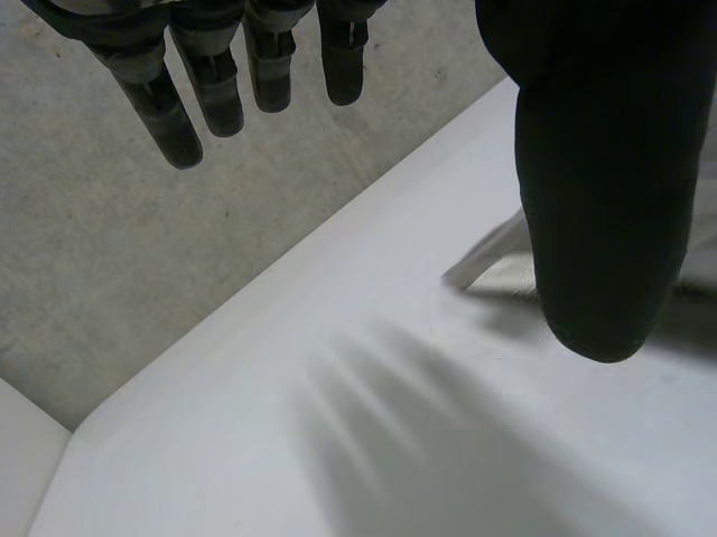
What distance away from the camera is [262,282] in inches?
24.85

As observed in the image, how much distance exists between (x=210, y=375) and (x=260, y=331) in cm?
6.9

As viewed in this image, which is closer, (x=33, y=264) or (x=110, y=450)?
(x=110, y=450)

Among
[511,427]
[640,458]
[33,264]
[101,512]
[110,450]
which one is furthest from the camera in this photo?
[33,264]

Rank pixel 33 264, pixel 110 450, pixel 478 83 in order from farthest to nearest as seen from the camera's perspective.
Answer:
pixel 478 83 > pixel 33 264 > pixel 110 450

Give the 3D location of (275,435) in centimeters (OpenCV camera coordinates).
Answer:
(-6.1, 11.8, 31.5)

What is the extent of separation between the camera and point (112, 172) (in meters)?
0.578

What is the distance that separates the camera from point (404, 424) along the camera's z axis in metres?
0.251

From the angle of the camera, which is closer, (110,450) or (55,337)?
(110,450)

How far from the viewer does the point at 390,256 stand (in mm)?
451

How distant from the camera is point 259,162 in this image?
64.6 cm

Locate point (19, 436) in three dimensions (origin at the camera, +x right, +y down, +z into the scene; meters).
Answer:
(-0.395, 0.192, 0.507)

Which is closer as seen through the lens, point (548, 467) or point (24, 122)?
point (548, 467)

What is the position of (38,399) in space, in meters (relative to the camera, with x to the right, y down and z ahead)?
(-0.434, 0.173, 0.590)

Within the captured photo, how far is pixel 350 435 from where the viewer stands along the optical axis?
271 millimetres

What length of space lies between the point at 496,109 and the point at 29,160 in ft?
2.065

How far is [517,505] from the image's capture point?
0.178 m

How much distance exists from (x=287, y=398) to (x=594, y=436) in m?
0.228

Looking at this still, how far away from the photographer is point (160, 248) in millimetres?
616

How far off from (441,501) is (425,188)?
414mm

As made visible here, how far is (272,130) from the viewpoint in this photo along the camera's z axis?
2.117ft

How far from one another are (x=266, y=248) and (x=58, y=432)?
365 millimetres

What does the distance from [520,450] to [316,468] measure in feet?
0.410
